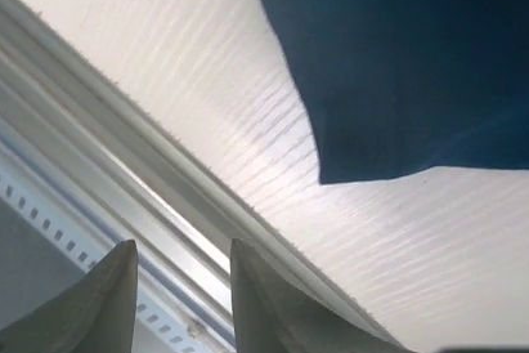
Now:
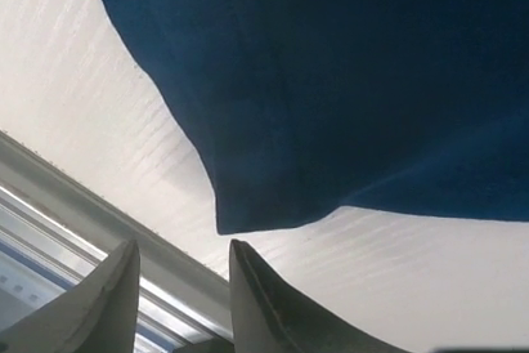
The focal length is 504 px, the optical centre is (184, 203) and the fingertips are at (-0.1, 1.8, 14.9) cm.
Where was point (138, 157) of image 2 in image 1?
[251, 123]
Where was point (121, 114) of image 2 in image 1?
[244, 79]
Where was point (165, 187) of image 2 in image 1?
[270, 153]
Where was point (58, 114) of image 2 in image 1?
[188, 81]
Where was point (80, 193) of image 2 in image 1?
[189, 166]
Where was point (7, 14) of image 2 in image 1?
out of view
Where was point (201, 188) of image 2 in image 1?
[303, 153]
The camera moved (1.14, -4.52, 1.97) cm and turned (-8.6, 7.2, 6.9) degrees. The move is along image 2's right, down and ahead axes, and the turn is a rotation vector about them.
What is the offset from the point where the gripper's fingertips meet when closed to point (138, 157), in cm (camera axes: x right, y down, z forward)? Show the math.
Match in image 1: (251, 123)
Lens distortion: small
Without the rotation = (251, 123) rotated by (8.6, -7.2, -6.9) degrees = (174, 40)
Shift in y = 40 - 157 = -117 px
Pixels from centre = 40 - 203 = -163 px
Depth = (focal length · move down - pixels from centre · move ahead) / shift = (504 · (-4.52) - (-163) · 1.97) / (-117) = (-2278.08 - (-321.11)) / (-117) = -1956.97 / (-117) = 16.7 cm
Right of the camera = (x - centre x) · depth / focal length = (138 - 184) · 16.7 / 504 = -1.5 cm
Down from the camera = (y - centre y) · depth / focal length = (157 - 203) · 16.7 / 504 = -1.5 cm
From the fingertips = (right, down, depth) - fingertips = (-1.5, -1.5, 16.7) - (-0.1, 1.8, 14.9) = (-1.4, -3.3, 1.8) cm
Between the fingers? no
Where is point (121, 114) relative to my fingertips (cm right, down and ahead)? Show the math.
Match in image 1: (244, 79)
Lens distortion: small
Without the rotation = (244, 79) rotated by (8.6, -7.2, -6.9) degrees = (161, -7)
Shift in y = -7 - 114 = -121 px
Pixels from centre = -7 - 203 = -210 px
Depth = (focal length · move down - pixels from centre · move ahead) / shift = (504 · (-4.52) - (-210) · 1.97) / (-121) = (-2278.08 - (-413.7)) / (-121) = -1864.38 / (-121) = 15.4 cm
Right of the camera = (x - centre x) · depth / focal length = (121 - 184) · 15.4 / 504 = -1.9 cm
Down from the camera = (y - centre y) · depth / focal length = (114 - 203) · 15.4 / 504 = -2.7 cm
From the fingertips = (right, down, depth) - fingertips = (-1.9, -2.7, 15.4) - (-0.1, 1.8, 14.9) = (-1.8, -4.5, 0.5) cm
Between the fingers? no
